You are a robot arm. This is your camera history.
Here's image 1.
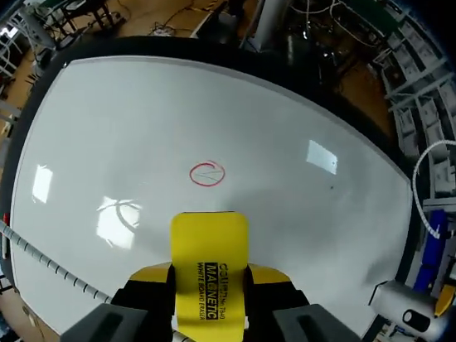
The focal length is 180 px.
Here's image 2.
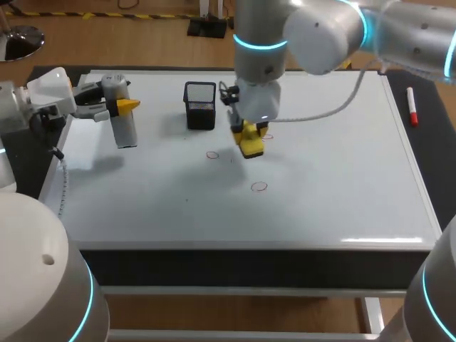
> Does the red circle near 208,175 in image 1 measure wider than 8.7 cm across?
no
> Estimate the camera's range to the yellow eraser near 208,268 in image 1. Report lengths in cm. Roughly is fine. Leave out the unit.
10
